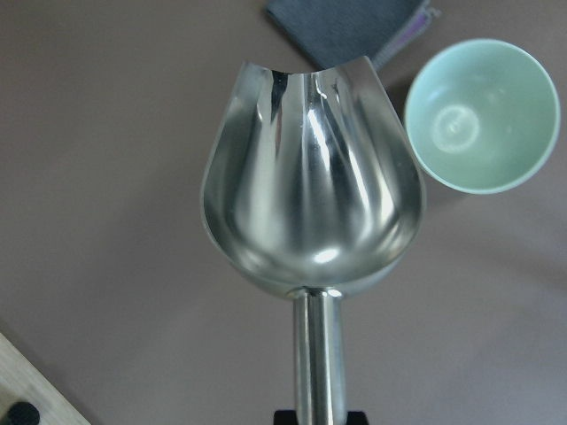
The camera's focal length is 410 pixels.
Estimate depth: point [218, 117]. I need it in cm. Estimated at 40.8 cm.
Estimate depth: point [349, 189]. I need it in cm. Estimated at 14.5 cm.
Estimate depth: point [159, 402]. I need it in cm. Estimated at 41.9 cm.
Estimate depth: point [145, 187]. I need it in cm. Estimated at 41.1 cm.
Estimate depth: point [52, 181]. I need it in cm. Estimated at 41.1 cm.
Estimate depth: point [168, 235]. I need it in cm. Estimated at 41.3 cm.
